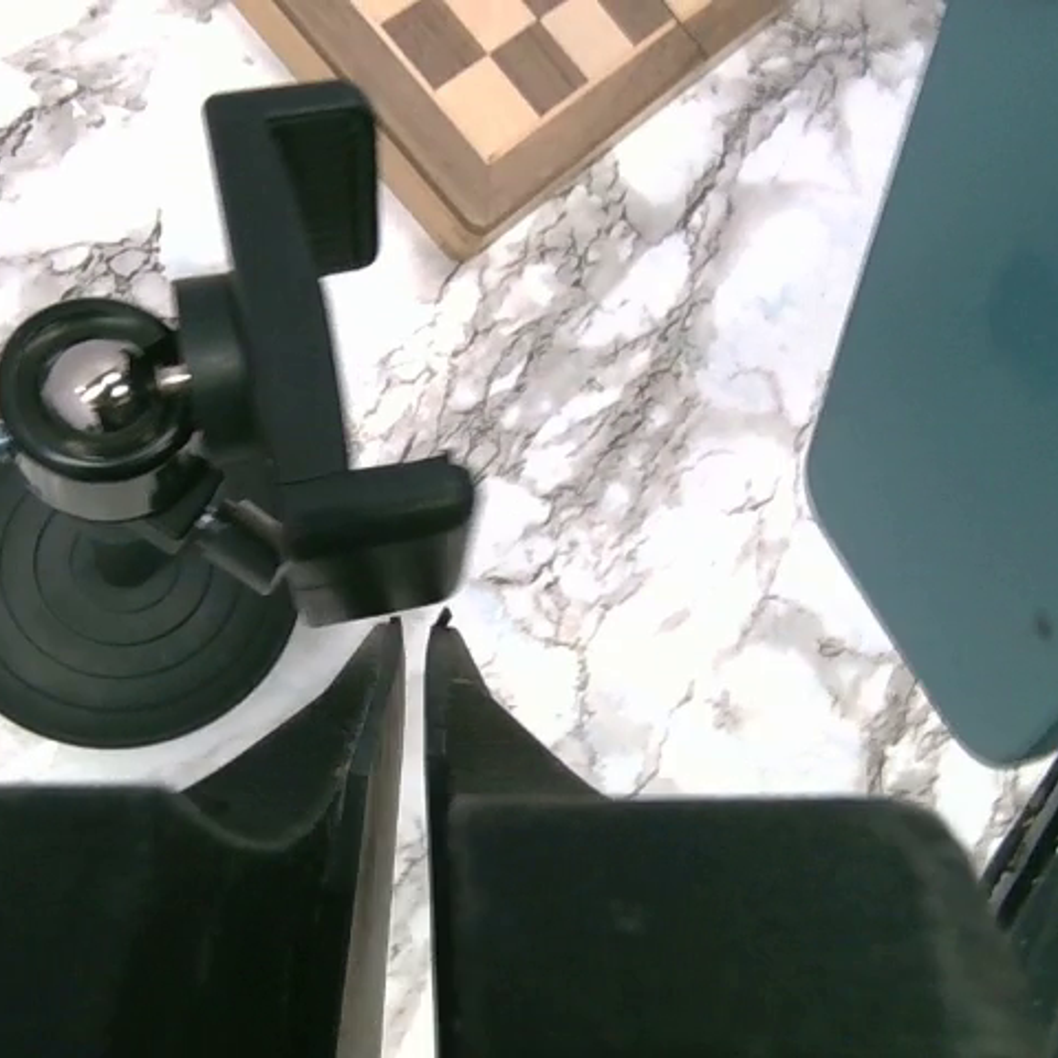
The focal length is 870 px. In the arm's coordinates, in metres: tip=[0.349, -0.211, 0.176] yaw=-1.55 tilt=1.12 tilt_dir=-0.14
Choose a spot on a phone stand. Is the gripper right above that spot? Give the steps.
Phone stand: at (265, 422)
Spot straight below the gripper: (291, 691)
Gap right in the picture ≈ -0.032 m
Gap up in the picture ≈ 0.021 m
Picture right, in the arm's axes = (cos(yaw), sin(yaw)) = (cos(-1.55), sin(-1.55)) = (0.021, -1.000)
Picture up, in the arm's axes = (-sin(yaw), cos(yaw)) = (1.000, 0.021)
Move = gap right * picture right + gap up * picture up = -0.032 * (0.021, -1.000) + 0.021 * (1.000, 0.021) = (0.020, 0.032) m
Goal = tip + move = (0.349, -0.211) + (0.020, 0.032) = (0.369, -0.179) m
Distance to move = sqrt(0.020^2 + 0.032^2) = 0.038 m
Lined up (within 0.02 m)? 0.038 >= 0.02, so no
